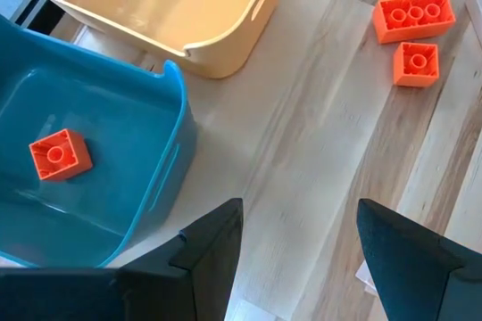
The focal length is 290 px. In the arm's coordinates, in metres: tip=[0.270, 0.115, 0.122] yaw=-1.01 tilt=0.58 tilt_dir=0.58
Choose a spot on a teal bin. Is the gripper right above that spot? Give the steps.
Teal bin: at (67, 222)
Going straight down, the gripper lands at: (293, 222)
Gap right in the image ≈ -0.188 m
Gap up in the image ≈ -0.001 m
Image right, in the arm's axes = (cos(yaw), sin(yaw)) = (cos(-1.01), sin(-1.01)) = (0.532, -0.847)
Image up, in the arm's axes = (-sin(yaw), cos(yaw)) = (0.847, 0.532)
Move = gap right × image right + gap up × image up = -0.188 × (0.532, -0.847) + (-0.001) × (0.847, 0.532) = (-0.101, 0.159) m
New position = tip + move = (0.270, 0.115) + (-0.101, 0.159) = (0.169, 0.274) m
Length of the move = √((-0.101)² + 0.159²) = 0.188 m
Lined up (within 0.02 m)? 0.188 ≥ 0.02, so no
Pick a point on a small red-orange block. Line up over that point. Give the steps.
Small red-orange block: at (59, 152)
Going straight down, the gripper lands at: (293, 222)
Gap right in the image ≈ -0.194 m
Gap up in the image ≈ 0.056 m
Image right, in the arm's axes = (cos(yaw), sin(yaw)) = (cos(-1.01), sin(-1.01)) = (0.532, -0.847)
Image up, in the arm's axes = (-sin(yaw), cos(yaw)) = (0.847, 0.532)
Move = gap right × image right + gap up × image up = -0.194 × (0.532, -0.847) + 0.056 × (0.847, 0.532) = (-0.056, 0.194) m
New position = tip + move = (0.270, 0.115) + (-0.056, 0.194) = (0.214, 0.309) m
Length of the move = √((-0.056)² + 0.194²) = 0.202 m
Already lined up (within 0.02 m)? 0.202 ≥ 0.02, so no
